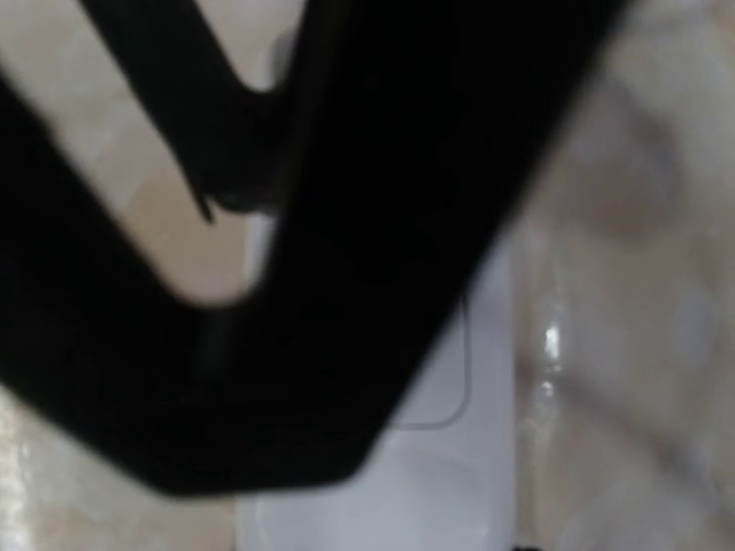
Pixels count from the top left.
[request] which one is more distant the spot at (719, 282) or the spot at (195, 519)
[reply] the spot at (719, 282)
[request] If I drew a straight line from the spot at (582, 119) to the spot at (632, 84), how long would it be?
[reply] approx. 0.018 m
[request] Would you say the spot at (664, 17) sits under 0.07 m away from the camera? True or false?
[reply] false
